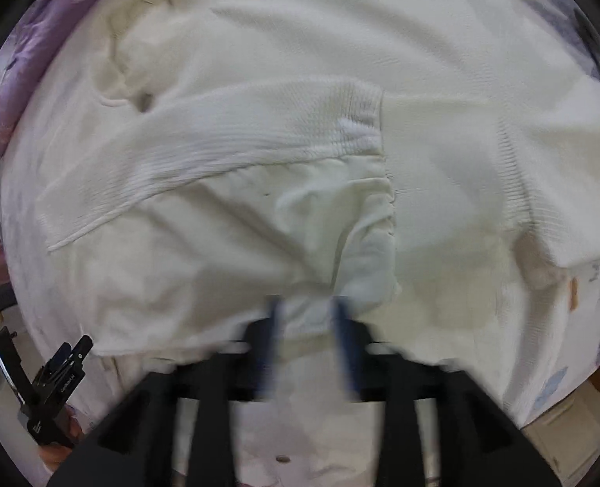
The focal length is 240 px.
Check whether the distance from the camera to the spot at x=414, y=316 exceeds 30 cm. No
Camera-to-spot at x=492, y=337 range? 14.2 cm
Tell me how far into the scene the spot at x=466, y=323 sits, measured from the camera. 15.4 cm
Is the gap between the camera and the spot at x=461, y=283 smaller than 9 cm? No
Depth reading at the spot at x=324, y=387? 18.2 cm
